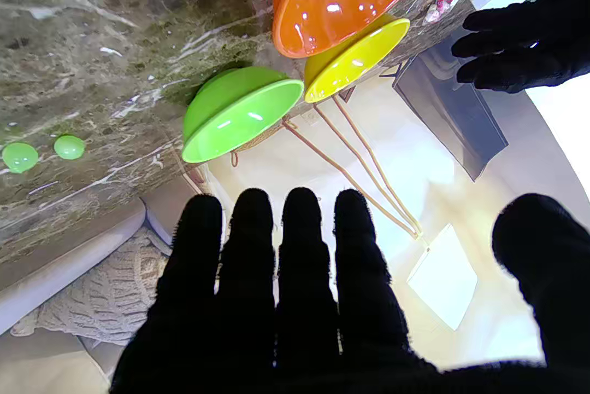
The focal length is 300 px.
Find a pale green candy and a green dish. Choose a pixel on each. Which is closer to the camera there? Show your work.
Pale green candy: at (20, 156), depth ≈ 20.8 cm
Green dish: at (248, 96), depth ≈ 25.5 cm
Compare the depths: 20.8 < 25.5
Closer: pale green candy
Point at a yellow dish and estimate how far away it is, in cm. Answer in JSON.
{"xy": [331, 63], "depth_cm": 31.2}
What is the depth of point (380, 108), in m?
0.938
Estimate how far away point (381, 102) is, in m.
0.951
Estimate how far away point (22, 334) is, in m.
0.425
